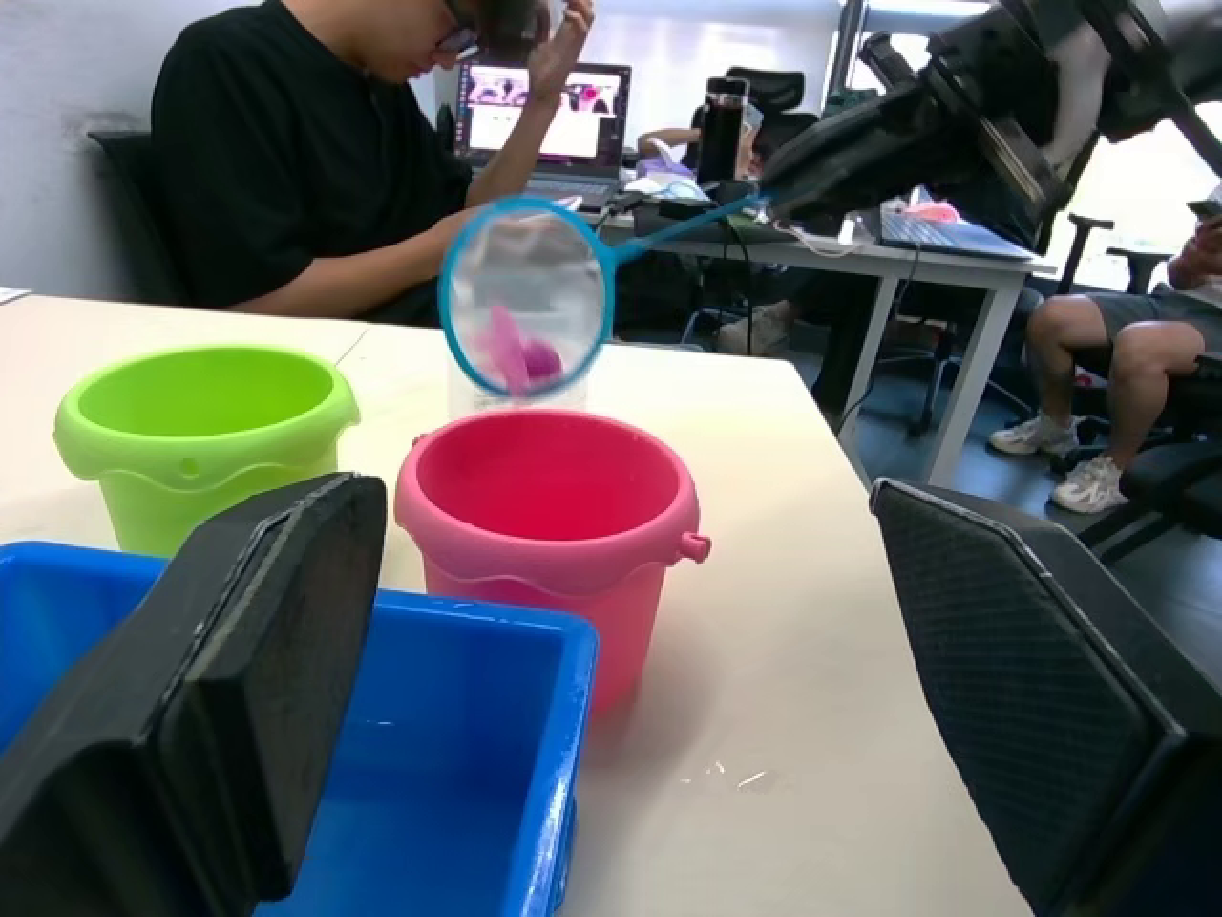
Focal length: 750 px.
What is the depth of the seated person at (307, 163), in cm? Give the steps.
Physical span ≈ 46.7 cm
Endpoints: (153, 163), (533, 163)
Span in pixels = 533 - 153 = 380 px
Depth = focal length · physical span / span in pixels = 750 · 46.7 / 380 = 92.2 cm
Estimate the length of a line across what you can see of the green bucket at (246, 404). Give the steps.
Physical span ≈ 11.7 cm
Endpoints: (98, 483), (328, 362)
Span in pixels = √((328 - 98)² + (483 - 362)²) = 260 px
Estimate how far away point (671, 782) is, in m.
0.284
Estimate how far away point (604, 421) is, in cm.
35.0
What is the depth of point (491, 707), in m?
0.245
